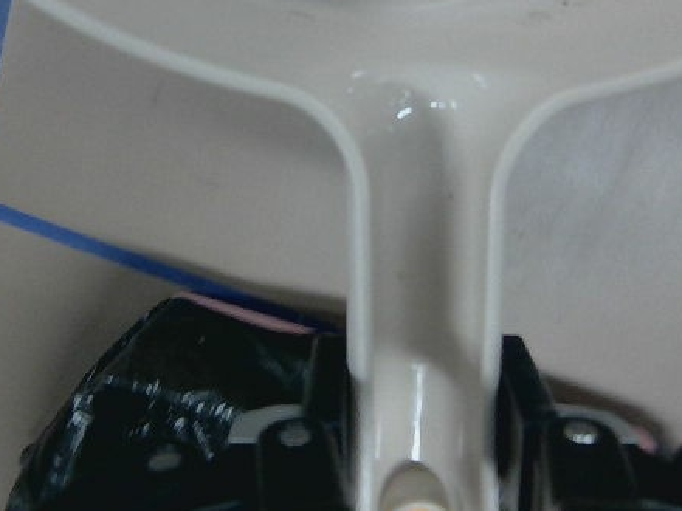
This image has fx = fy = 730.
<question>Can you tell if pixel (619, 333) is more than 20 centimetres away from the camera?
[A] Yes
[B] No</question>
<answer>A</answer>
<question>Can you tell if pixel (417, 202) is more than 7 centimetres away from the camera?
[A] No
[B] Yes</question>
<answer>B</answer>
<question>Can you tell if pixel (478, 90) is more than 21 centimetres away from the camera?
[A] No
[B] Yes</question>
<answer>A</answer>
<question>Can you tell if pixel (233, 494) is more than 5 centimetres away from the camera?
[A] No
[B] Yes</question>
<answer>B</answer>
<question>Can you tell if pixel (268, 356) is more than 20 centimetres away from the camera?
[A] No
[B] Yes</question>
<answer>B</answer>
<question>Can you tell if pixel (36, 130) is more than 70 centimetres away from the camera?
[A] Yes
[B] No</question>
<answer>B</answer>
